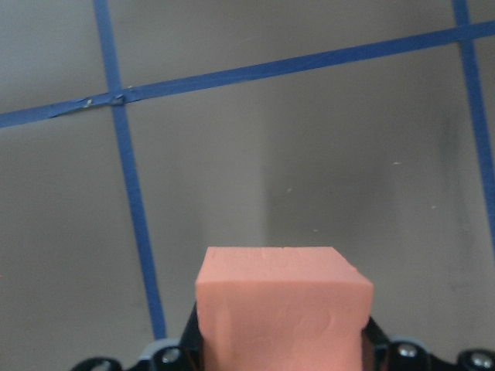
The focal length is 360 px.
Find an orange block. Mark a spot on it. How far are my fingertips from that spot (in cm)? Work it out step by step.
Where the fingertips would meet: at (275, 316), depth ≈ 16.0 cm
Orange block: at (281, 308), depth ≈ 12.8 cm
Ahead = object depth − fingertip depth = 12.8 − 16.0 = -3.2 cm
Right of the fingertips ≈ -0.1 cm
Down from the fingertips ≈ -1.4 cm
Straight-line distance = √(ahead² + right² + down²) = √((-3.2)² + (-0.1)² + (-1.4)²) = 3.5 cm
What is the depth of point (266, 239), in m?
0.25
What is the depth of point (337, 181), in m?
0.25
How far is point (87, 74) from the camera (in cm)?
25.4
